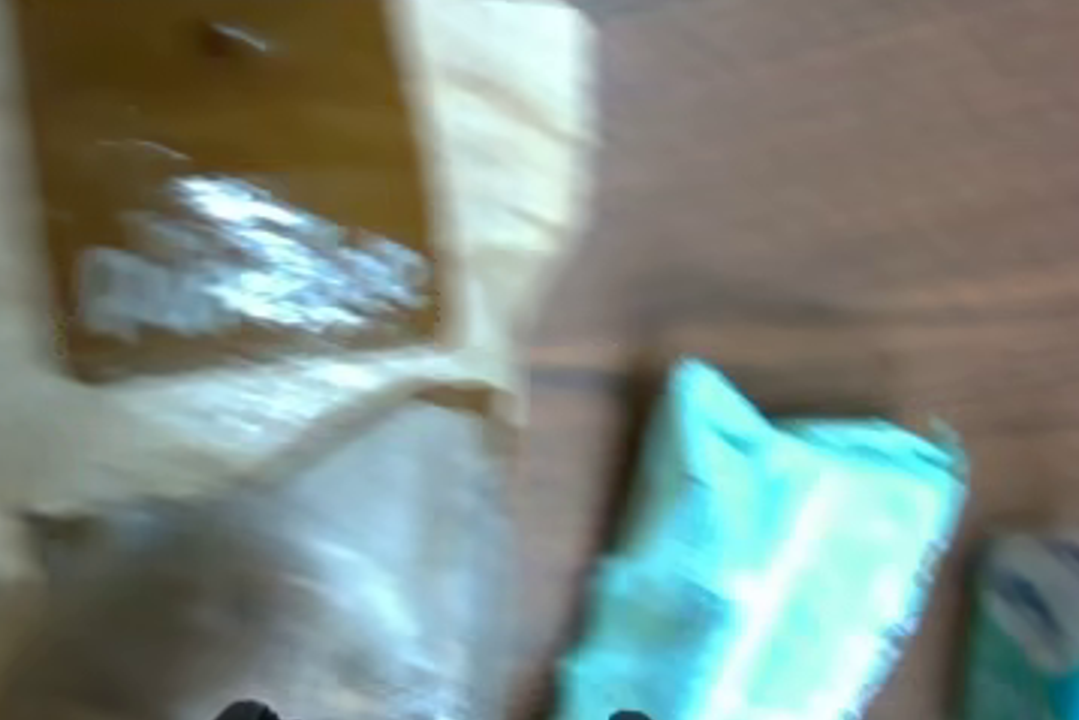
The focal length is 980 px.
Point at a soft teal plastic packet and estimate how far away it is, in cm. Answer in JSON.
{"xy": [791, 516], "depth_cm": 21.0}
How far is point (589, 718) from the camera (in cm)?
23.7
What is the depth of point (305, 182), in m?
0.188
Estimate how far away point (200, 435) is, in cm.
19.8
